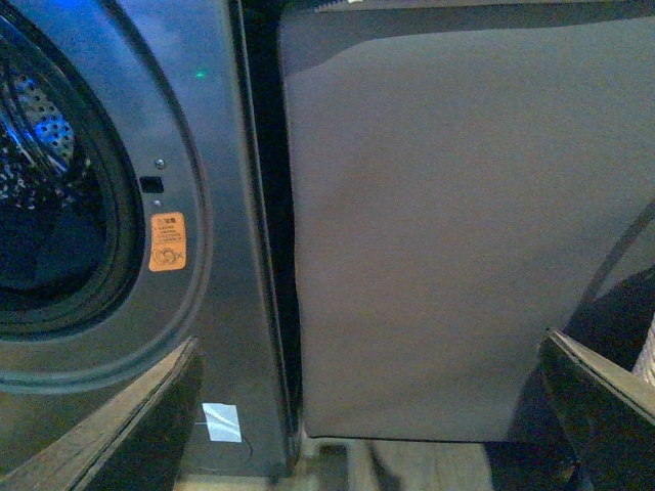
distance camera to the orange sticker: 35.4cm.
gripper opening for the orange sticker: 3.1cm.
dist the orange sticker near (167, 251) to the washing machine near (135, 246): 3.4cm.
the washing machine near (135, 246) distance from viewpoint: 36.4cm.
